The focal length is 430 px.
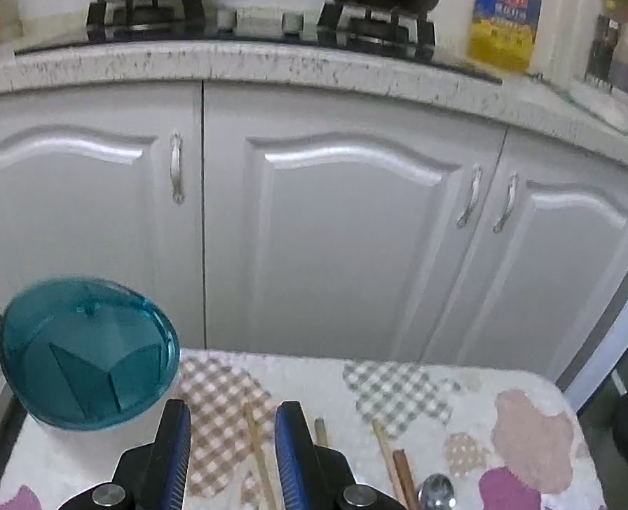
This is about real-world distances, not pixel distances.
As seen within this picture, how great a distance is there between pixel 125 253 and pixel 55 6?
78.3 cm

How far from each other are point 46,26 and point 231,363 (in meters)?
1.067

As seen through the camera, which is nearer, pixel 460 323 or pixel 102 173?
pixel 102 173

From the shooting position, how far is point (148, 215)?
2.093 feet

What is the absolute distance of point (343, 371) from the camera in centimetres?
42.7

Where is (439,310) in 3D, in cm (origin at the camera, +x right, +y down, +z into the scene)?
(24.4, 10.0, 80.3)

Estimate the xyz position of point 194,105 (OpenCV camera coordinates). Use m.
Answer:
(-0.153, -0.207, 0.547)

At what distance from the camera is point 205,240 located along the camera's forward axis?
0.675 m

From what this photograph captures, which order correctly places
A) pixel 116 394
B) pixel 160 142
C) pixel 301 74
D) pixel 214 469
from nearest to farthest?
pixel 116 394 < pixel 214 469 < pixel 301 74 < pixel 160 142

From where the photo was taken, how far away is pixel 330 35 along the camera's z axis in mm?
672

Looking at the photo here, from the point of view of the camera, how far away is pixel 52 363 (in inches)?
10.29

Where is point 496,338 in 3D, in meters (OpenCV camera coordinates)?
(0.400, 0.165, 0.863)

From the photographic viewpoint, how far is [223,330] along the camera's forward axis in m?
0.796

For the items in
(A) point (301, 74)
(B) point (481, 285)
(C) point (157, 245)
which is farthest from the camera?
(B) point (481, 285)

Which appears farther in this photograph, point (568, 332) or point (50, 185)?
point (568, 332)

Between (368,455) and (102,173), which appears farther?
(102,173)

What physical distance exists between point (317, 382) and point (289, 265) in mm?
328

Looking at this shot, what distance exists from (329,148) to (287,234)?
0.156m

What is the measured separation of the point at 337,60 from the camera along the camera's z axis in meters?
0.509

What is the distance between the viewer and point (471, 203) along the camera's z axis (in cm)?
66.4

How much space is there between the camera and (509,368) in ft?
3.058

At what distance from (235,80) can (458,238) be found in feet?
1.424

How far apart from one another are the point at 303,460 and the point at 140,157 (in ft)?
1.909
